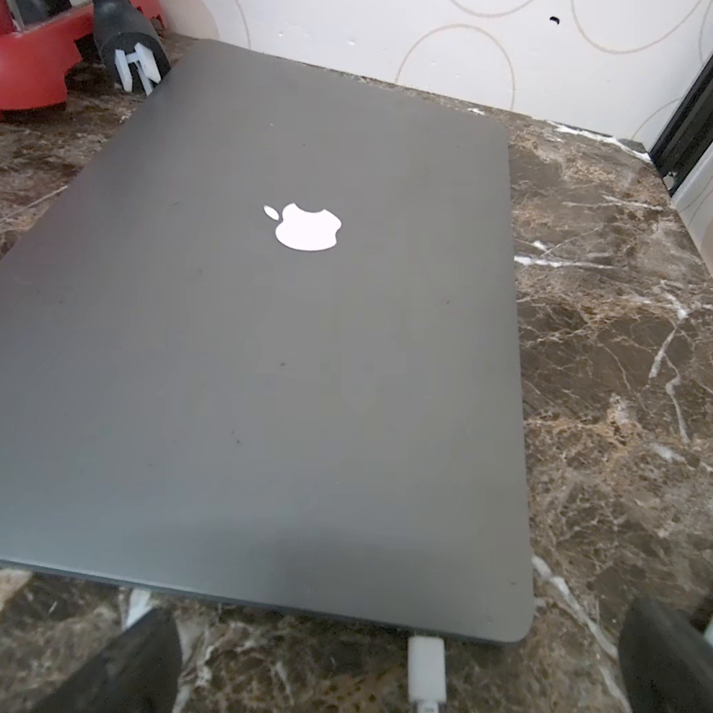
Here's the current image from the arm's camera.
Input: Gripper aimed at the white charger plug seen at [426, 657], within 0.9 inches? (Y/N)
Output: N
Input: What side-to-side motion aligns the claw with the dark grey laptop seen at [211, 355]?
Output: left 0.074 meters
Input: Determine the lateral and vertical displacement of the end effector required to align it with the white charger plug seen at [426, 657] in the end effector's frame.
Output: right 0.006 meters / down 0.045 meters
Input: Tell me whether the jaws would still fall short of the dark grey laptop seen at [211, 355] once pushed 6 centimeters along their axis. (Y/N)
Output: Y
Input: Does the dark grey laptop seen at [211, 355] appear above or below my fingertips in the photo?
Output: above
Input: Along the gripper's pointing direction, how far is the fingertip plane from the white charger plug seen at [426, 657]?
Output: 0.023 meters
